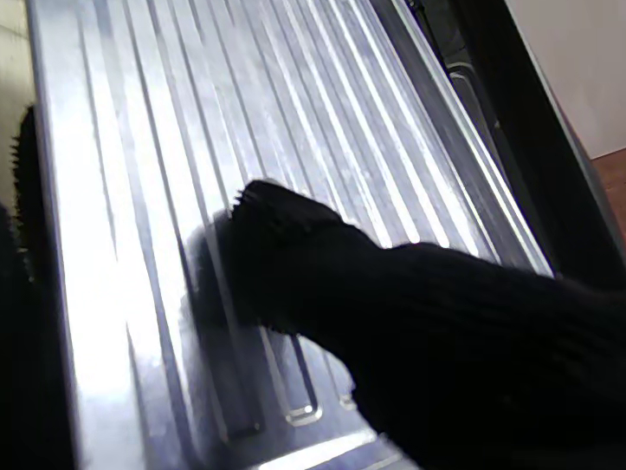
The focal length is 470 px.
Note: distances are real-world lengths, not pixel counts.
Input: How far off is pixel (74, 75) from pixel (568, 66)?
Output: roughly 48.6cm
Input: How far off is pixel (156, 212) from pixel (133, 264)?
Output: roughly 1.4cm
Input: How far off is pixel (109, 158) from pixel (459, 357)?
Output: roughly 7.6cm
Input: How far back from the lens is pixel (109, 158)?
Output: roughly 9.6cm
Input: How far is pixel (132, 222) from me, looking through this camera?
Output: roughly 9.3cm
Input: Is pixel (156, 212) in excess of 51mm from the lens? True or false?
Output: true
